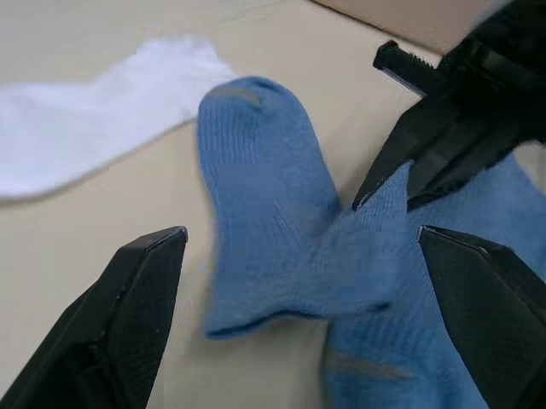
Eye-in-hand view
Depth estimate for pixel 282,188, please. Answer in a sentence.
It's roughly 19.8 centimeters from the lens.
Distance of pixel 134,135 relative to pixel 218,225? Tell me briefly.
roughly 8.5 centimeters
what depth is pixel 508,225 at
Tell me briefly.
Close to 21.0 centimeters.
Between pixel 131,353 and pixel 218,225, what's closest to the camera? Tell me briefly.
pixel 131,353
How far away does pixel 134,135 sit from the point where this was shot? Answer in a sentence.
It's roughly 20.8 centimeters from the lens.
Tell which is farther away: pixel 169,98 or pixel 213,152. Answer in a sentence.
Pixel 169,98 sits farther back.
